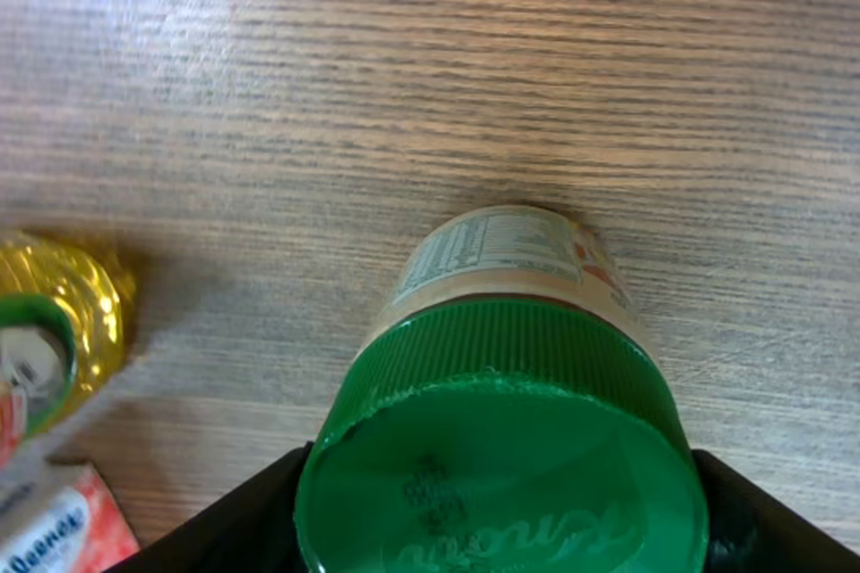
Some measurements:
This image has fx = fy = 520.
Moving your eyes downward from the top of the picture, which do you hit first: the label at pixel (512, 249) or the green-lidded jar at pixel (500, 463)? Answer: The label.
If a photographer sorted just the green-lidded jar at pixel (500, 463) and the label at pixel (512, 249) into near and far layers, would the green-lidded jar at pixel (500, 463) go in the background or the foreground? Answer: The foreground.
